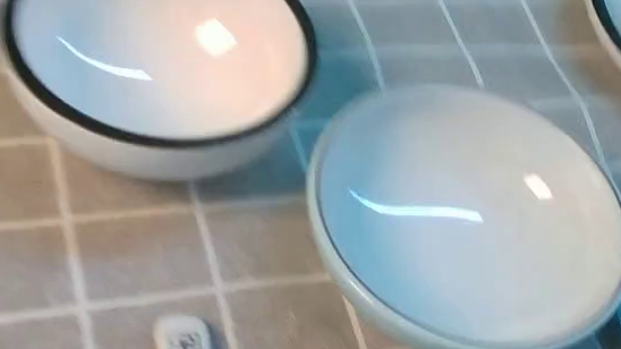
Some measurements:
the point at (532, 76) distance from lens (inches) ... 19.7
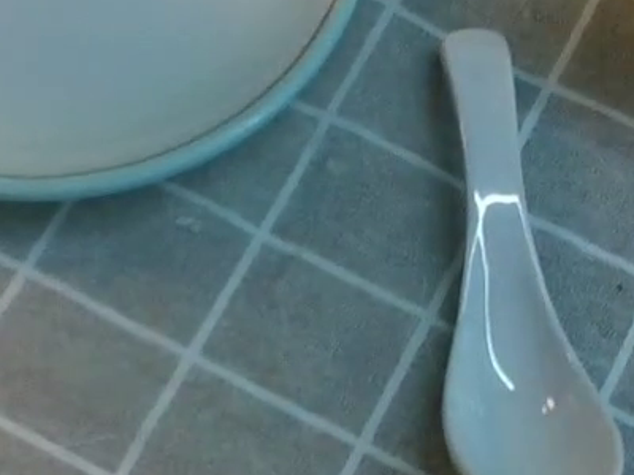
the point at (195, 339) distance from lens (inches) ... 14.2
